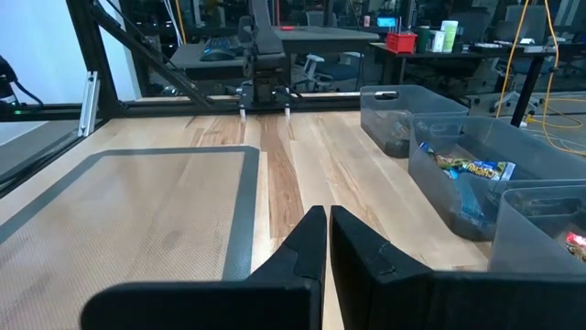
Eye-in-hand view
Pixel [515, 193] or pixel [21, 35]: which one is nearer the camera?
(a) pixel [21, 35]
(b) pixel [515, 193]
b
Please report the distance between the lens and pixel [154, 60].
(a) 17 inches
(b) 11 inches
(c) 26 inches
c
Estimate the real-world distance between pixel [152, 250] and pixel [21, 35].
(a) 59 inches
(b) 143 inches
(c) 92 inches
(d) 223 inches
c
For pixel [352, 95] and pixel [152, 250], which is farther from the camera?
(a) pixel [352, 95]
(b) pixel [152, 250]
a
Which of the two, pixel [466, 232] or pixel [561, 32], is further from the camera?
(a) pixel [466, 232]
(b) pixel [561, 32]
b
